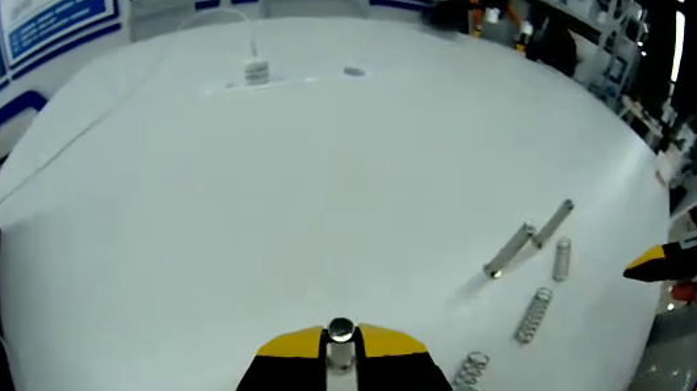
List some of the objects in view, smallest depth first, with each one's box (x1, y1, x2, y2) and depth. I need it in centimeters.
metal spring: [452, 352, 490, 387], 13.9 cm
silver metal rod: [483, 222, 536, 278], 15.6 cm
silver metal rod: [533, 199, 575, 248], 18.1 cm

